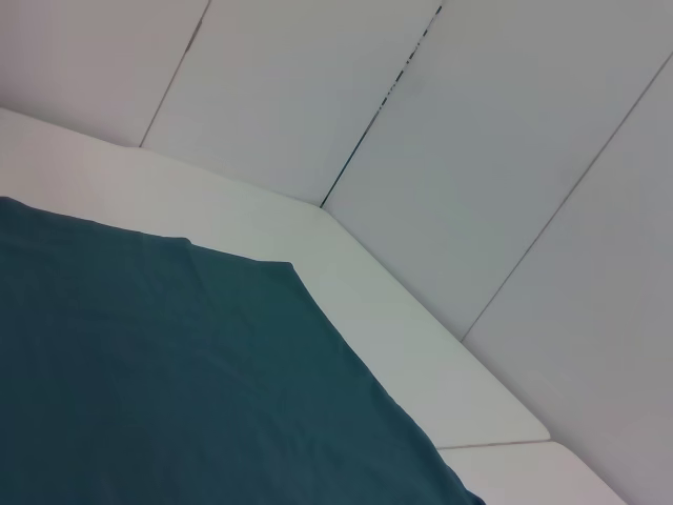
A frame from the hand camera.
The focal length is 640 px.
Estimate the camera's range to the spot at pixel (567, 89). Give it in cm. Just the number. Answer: 90.1
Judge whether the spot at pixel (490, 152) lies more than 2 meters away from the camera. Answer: No
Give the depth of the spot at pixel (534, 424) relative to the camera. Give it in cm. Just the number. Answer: 82.3
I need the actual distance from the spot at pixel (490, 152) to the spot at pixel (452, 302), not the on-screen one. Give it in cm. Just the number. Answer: 23.4
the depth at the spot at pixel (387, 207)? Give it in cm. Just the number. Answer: 108.8
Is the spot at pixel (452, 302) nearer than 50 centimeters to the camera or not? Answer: No
